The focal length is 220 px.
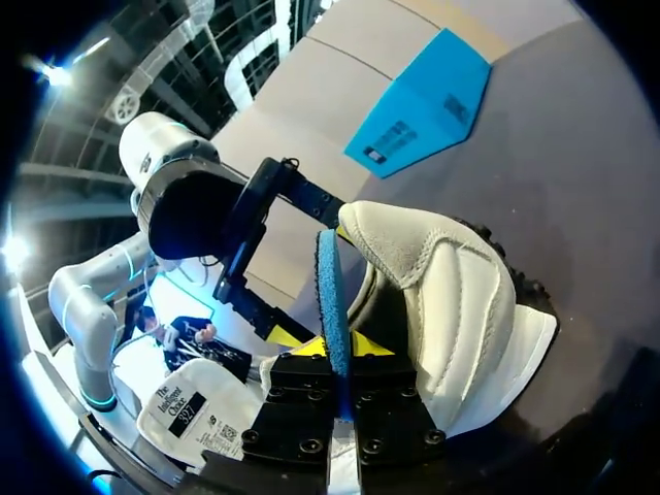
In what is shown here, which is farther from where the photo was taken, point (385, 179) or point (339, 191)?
point (339, 191)

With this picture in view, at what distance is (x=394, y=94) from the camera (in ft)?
0.854

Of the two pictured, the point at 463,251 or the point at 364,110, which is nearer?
the point at 463,251

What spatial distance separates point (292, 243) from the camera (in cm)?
166.3

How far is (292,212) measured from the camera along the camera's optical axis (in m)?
1.532

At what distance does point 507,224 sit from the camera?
142mm

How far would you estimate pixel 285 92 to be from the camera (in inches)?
56.19

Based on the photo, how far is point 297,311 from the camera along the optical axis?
679 millimetres

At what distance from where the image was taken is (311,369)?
0.068m

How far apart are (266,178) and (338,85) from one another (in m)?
1.883

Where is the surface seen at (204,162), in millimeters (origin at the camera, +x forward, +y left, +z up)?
(140, 115, 75)

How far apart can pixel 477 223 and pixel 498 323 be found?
0.449 ft

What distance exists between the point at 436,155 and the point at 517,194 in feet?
0.774

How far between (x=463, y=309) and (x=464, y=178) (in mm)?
223

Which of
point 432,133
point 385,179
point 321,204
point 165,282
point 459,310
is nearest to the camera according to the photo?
point 459,310

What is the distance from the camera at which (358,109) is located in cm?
153.8

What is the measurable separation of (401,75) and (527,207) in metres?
0.249

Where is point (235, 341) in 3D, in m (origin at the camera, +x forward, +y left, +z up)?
(1.636, 0.963, -0.781)

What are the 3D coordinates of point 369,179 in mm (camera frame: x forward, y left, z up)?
(765, -93, 272)

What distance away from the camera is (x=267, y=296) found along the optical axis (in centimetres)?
183.8

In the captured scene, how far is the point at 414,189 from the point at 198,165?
1.104ft

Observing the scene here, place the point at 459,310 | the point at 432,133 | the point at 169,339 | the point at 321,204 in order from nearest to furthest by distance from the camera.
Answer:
1. the point at 459,310
2. the point at 321,204
3. the point at 432,133
4. the point at 169,339
